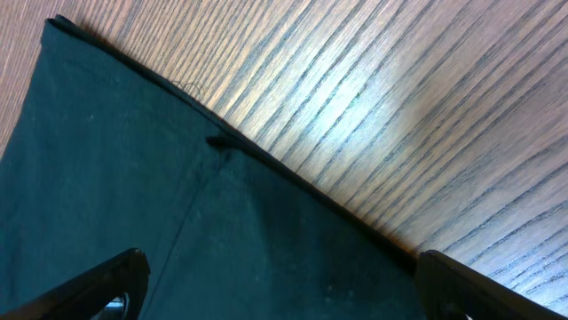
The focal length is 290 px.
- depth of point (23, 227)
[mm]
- 247 mm.
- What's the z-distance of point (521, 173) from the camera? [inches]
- 4.8 in.
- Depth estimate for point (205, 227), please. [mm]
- 180 mm.
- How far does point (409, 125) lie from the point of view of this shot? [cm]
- 13.4 cm.
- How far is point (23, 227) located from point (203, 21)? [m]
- 0.241 m.
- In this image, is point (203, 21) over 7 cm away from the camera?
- Yep.
